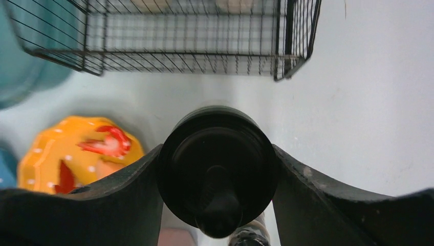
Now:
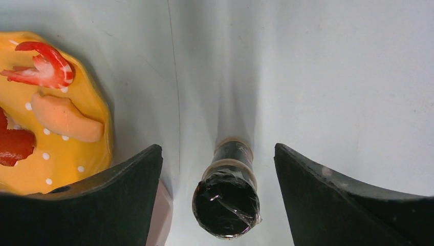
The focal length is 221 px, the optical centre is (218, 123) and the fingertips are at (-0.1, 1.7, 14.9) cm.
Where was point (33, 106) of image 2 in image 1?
[96, 169]
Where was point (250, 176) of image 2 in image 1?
[264, 232]
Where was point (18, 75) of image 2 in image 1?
[91, 147]
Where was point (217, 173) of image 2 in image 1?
[244, 231]
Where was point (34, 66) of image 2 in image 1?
[103, 140]
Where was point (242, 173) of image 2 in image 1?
[260, 230]
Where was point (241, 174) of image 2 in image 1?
[260, 231]
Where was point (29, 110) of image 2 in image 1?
[92, 172]
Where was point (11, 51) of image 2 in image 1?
[88, 130]
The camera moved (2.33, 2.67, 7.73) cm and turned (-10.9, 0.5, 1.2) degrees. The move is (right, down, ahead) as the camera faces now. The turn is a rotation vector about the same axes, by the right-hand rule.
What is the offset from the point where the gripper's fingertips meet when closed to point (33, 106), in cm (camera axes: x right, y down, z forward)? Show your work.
Same point in image 1: (96, 169)
Lens distortion: small
With the camera's turn undone = (96, 169) rotated by (10.9, -0.5, -1.2) degrees = (97, 129)
Parallax in x = 97 - 33 = 64 px
Pixels from centre = 97 - 218 = -121 px
Depth = (focal length · move right - pixels from centre · move ahead) / parallax = (221 · 2.33 - (-121) · 7.73) / 64 = (514.93 - (-935.33)) / 64 = 1450.26 / 64 = 22.7 cm
Right of the camera ≈ -19.3 cm
Down from the camera ≈ -1.8 cm
From the fingertips = (right, down, depth) - fingertips = (-19.3, -1.8, 22.7) - (-0.1, 1.7, 14.9) = (-19.2, -3.5, 7.8) cm
If I closed now, would that point be between the fingertips? no
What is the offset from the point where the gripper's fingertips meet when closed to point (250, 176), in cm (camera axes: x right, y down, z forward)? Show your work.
Same point in image 1: (264, 232)
Lens distortion: small, but the shift is too small to rely on once the turn is undone
Estimated depth ≈ 14.8 cm
Right of the camera = (x - centre x) · depth / focal length = (250 - 218) · 14.8 / 221 = 2.1 cm
Down from the camera = (y - centre y) · depth / focal length = (176 - 123) · 14.8 / 221 = 3.5 cm
From the fingertips = (right, down, depth) - fingertips = (2.1, 3.5, 14.8) - (-0.1, 1.7, 14.9) = (2.2, 1.8, -0.1) cm
If I closed now, would that point be between the fingertips? maybe
